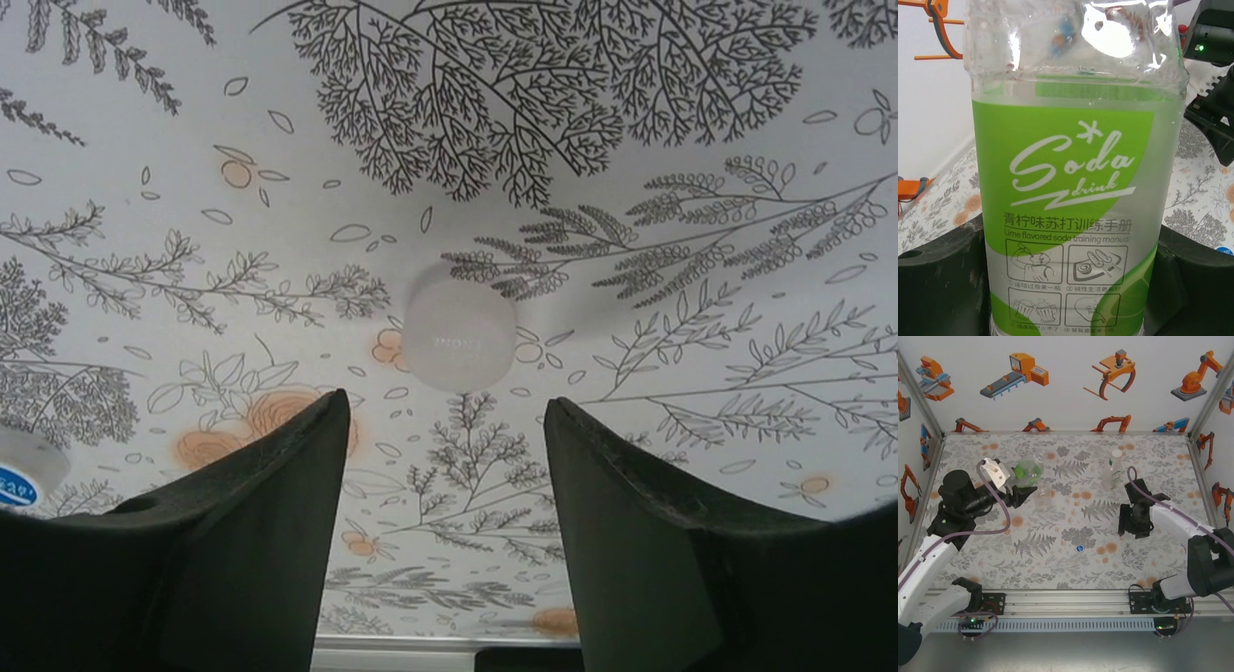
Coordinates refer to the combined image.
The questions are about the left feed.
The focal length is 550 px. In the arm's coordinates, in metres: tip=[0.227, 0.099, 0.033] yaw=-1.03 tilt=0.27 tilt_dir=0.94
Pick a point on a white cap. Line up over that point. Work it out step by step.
White cap: at (463, 332)
Spot straight below the gripper: (453, 354)
Offset right in the picture ≈ 0.002 m
Offset up in the picture ≈ 0.008 m
Picture right, in the arm's axes = (cos(yaw), sin(yaw)) = (cos(-1.03), sin(-1.03)) = (0.515, -0.857)
Picture up, in the arm's axes = (-sin(yaw), cos(yaw)) = (0.857, 0.515)
Move = offset right * picture right + offset up * picture up = 0.002 * (0.515, -0.857) + 0.008 * (0.857, 0.515) = (0.008, 0.002) m
New position = tip + move = (0.227, 0.099) + (0.008, 0.002) = (0.235, 0.101) m
Length of the move = sqrt(0.008^2 + 0.002^2) = 0.008 m
Already lined up (within 0.02 m)? 0.008 < 0.02, so yes
